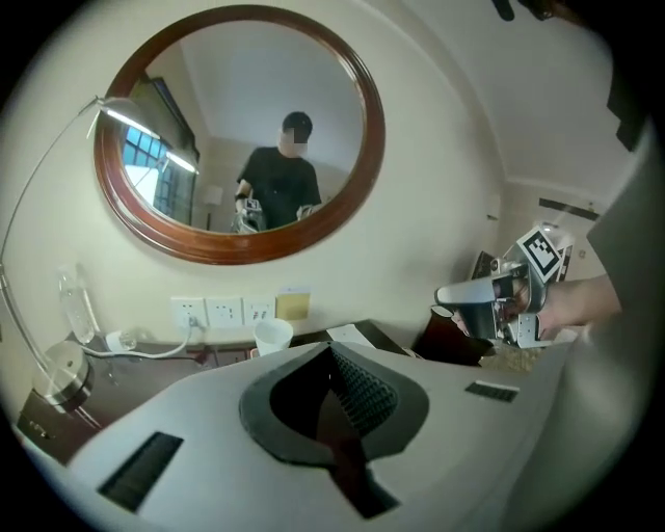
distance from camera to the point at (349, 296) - 56 cm.
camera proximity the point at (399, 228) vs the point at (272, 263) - The point at (272, 263).
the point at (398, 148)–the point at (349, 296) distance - 58 cm.
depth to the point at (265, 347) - 28 cm.
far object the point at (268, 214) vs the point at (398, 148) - The point at (398, 148).
